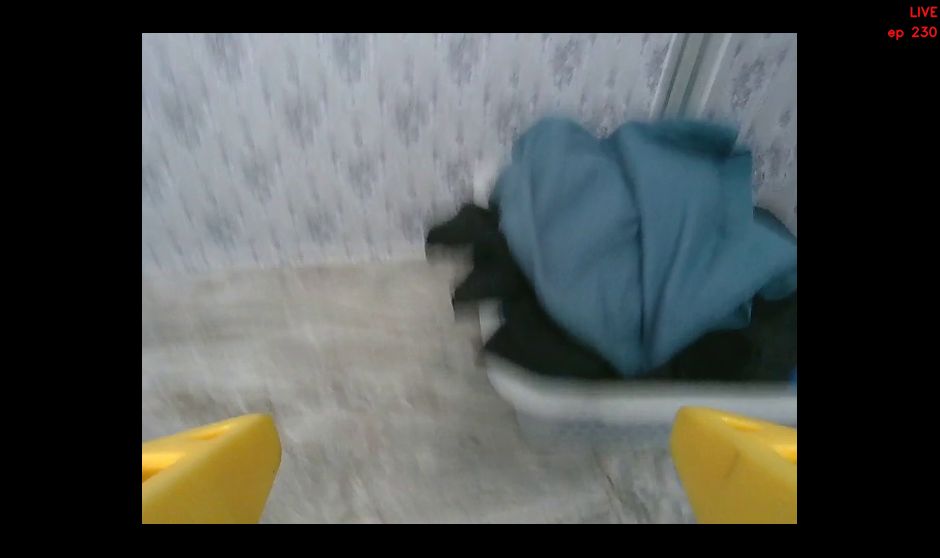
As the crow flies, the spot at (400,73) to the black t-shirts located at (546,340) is 32.9 cm.
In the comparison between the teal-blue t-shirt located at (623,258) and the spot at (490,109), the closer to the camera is the teal-blue t-shirt located at (623,258).
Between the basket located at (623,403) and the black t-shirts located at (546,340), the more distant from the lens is the black t-shirts.
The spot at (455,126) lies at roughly 46.0 cm from the camera.
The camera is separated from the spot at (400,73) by 41.8 cm.
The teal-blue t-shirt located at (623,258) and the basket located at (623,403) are 9.0 cm apart.
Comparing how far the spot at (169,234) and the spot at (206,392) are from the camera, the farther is the spot at (169,234).
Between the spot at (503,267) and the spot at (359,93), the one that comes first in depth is the spot at (503,267).
